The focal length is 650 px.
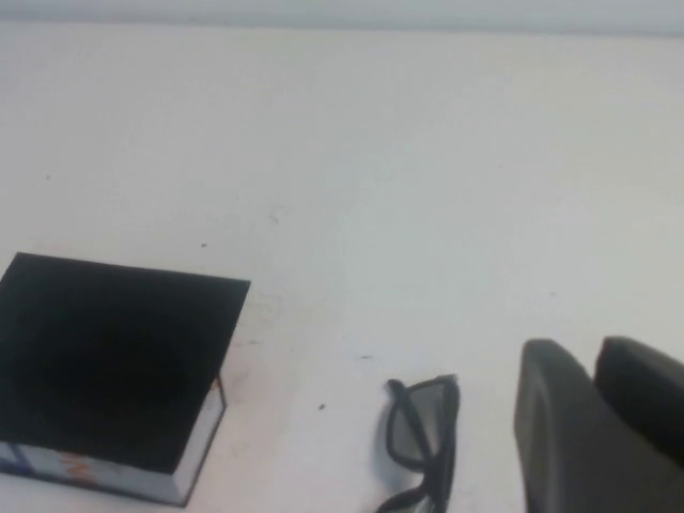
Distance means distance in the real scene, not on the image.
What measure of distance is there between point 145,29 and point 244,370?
485mm

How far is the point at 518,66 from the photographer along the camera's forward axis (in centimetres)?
64.2

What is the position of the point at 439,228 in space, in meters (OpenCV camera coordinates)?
(0.077, -0.032, 0.497)

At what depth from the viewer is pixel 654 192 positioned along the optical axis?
1.677 ft

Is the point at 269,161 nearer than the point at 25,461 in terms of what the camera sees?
No

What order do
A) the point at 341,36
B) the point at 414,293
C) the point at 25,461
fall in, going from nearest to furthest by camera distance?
the point at 25,461 → the point at 414,293 → the point at 341,36

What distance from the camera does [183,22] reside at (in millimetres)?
724

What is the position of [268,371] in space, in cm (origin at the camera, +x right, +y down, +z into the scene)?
(-4.5, 6.5, 41.4)

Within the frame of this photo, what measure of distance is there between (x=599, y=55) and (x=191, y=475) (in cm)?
55.2

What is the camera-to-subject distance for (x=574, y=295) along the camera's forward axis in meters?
0.444

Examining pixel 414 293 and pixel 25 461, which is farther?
pixel 414 293

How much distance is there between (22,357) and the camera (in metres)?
0.380

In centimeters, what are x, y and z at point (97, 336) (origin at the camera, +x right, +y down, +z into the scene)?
(-14.4, 3.9, 38.7)

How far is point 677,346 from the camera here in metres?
0.410

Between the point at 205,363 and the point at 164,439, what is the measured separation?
0.049 metres

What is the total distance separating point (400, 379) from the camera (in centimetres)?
40.4

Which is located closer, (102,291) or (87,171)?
(102,291)

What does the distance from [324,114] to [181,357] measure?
31.2cm

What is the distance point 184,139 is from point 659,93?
438 millimetres

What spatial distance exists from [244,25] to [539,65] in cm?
31.6

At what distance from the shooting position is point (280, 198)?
1.740ft

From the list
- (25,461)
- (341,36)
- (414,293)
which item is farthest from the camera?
(341,36)

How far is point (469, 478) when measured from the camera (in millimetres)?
357
